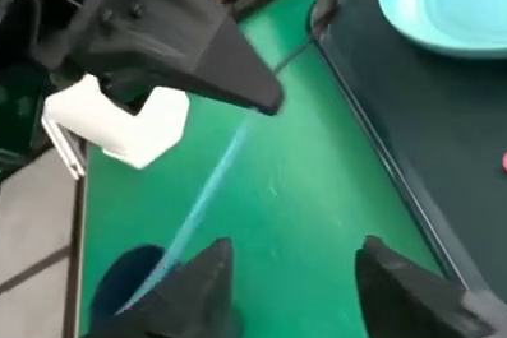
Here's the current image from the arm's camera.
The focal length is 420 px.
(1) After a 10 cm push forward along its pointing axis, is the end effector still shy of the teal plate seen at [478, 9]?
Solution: yes
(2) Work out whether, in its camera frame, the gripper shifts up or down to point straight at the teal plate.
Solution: up
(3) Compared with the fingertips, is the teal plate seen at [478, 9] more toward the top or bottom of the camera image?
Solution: top
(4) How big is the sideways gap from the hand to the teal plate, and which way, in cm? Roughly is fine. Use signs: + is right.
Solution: +19
